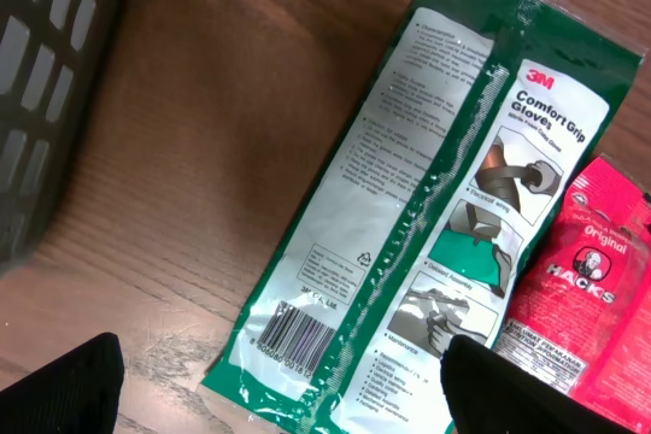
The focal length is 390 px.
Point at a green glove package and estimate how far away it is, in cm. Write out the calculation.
Location: (500, 84)
Endpoints: (325, 165), (518, 272)
Apparent span = √((518 − 325)² + (272 − 165)²) = 221 px
True span ≈ 12.8 cm
Depth = focal length × true span ÷ apparent span = 390 × 12.8 ÷ 221 = 22.6 cm
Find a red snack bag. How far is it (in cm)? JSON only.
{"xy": [581, 338], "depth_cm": 21.0}
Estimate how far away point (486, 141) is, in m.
0.223
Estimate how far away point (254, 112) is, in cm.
24.0
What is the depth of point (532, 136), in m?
0.224
